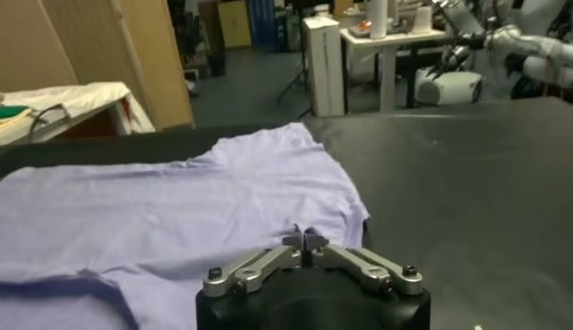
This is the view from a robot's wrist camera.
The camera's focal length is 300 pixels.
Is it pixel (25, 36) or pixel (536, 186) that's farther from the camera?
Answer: Pixel (25, 36).
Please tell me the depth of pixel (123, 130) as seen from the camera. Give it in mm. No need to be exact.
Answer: 1194 millimetres.
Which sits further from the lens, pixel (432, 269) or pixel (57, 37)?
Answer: Pixel (57, 37).
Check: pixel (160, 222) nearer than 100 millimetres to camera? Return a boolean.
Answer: False
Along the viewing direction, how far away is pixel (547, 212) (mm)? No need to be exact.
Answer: 278 millimetres.
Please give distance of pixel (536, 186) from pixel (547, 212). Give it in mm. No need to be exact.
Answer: 47 millimetres.
